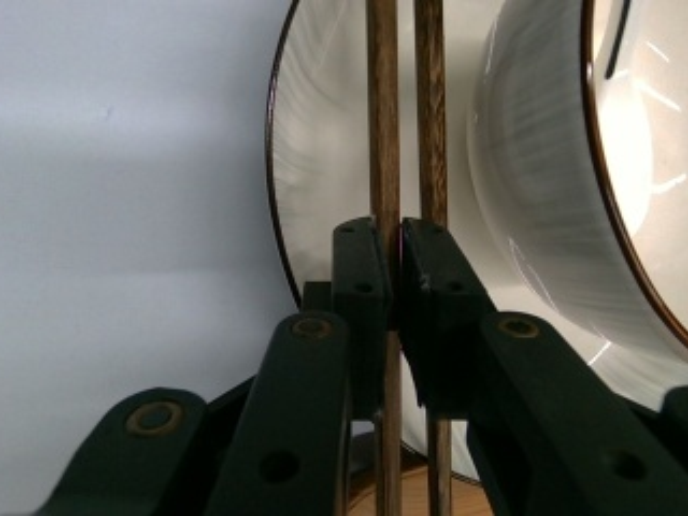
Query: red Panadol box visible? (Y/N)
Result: N
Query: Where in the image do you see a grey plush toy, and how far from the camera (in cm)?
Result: I don't see any grey plush toy in this image.
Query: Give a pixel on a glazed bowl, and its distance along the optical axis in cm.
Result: (676, 162), 13.9 centimeters
